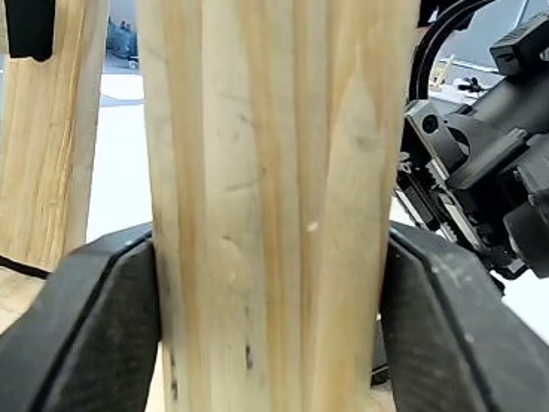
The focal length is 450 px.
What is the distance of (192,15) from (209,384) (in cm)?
6.4

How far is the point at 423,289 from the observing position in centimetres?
6.9

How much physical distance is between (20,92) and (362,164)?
19.2 cm

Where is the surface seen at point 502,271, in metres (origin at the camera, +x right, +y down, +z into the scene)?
(0.092, 0.026, 0.180)

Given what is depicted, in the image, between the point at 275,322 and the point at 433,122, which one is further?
the point at 433,122

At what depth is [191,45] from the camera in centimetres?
7.0

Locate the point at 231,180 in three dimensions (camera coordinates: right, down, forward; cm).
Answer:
(-0.7, -0.4, 7.3)

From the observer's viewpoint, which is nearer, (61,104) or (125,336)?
(125,336)

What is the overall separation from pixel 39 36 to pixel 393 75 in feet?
0.577

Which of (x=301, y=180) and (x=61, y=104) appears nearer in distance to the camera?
(x=301, y=180)

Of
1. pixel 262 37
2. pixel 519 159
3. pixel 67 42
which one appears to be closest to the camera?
pixel 262 37

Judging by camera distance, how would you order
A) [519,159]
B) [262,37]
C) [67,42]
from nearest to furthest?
1. [262,37]
2. [519,159]
3. [67,42]

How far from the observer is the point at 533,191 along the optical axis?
0.126 metres

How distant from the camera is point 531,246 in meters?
0.136

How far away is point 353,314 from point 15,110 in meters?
0.196

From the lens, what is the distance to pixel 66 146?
20.9 centimetres

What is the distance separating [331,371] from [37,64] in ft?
0.625

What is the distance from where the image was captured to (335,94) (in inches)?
2.71

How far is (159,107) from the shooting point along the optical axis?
75mm

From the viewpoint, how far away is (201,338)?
82 mm

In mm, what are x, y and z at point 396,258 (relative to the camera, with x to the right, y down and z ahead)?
(22, 9, 79)

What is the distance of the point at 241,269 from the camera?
76 millimetres

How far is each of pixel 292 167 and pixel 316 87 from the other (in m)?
0.013
